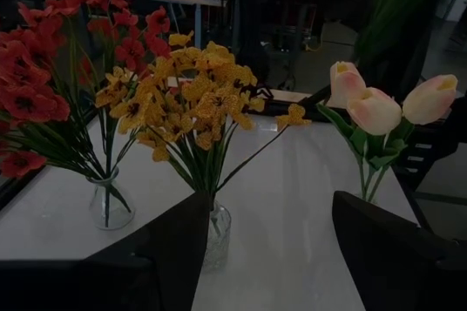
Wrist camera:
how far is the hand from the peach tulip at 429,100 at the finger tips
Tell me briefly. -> It measures 18.5 cm.
